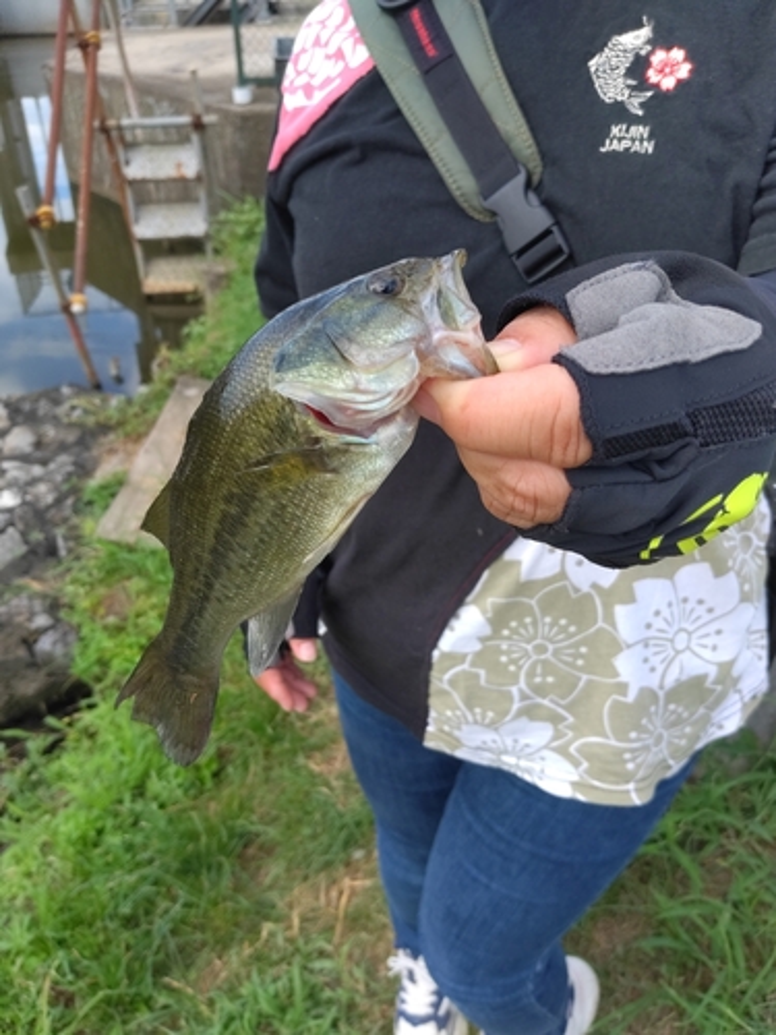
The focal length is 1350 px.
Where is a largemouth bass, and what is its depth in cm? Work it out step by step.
Pixel: (290, 470)
Opposite edges: (137, 719), (423, 259)
Span in the image = sqrt((423 - 137)^2 + (719 - 259)^2) = 542 px
True span ≈ 28.2 cm
Depth = focal length * true span / span in the image = 1350 * 28.2 / 542 = 70.2 cm
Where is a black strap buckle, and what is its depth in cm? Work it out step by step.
Pixel: (528, 228)
Opposite edges: (508, 183), (549, 272)
Span in the image = sqrt((549 - 508)^2 + (272 - 183)^2) = 98 px
True span ≈ 5.5 cm
Depth = focal length * true span / span in the image = 1350 * 5.5 / 98 = 75.8 cm
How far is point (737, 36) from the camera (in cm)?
72.5
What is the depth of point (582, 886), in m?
0.86
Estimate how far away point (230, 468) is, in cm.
72.8
